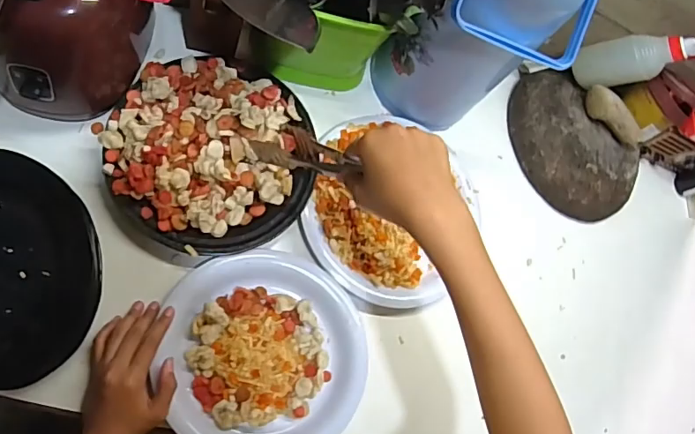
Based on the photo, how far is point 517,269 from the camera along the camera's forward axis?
678 mm

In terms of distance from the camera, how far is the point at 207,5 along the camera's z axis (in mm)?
541

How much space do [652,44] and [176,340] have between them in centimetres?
68.2

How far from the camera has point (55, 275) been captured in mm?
445

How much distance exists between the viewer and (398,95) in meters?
0.652

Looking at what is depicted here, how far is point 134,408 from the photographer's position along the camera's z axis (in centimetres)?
44.6

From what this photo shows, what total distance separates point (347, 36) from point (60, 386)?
498 millimetres

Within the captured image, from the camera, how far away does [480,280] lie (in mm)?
369

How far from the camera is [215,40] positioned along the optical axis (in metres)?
0.602

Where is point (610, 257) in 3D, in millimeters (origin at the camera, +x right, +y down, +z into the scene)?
(398, 49, 741)

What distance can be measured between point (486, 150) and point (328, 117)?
0.739ft

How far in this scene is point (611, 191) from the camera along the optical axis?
709mm

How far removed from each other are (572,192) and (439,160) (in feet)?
1.225

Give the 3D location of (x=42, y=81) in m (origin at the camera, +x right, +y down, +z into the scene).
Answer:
(-0.284, -0.139, 0.448)

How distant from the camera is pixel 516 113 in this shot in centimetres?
72.9

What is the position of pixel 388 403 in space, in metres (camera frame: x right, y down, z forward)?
(0.050, 0.203, 0.573)
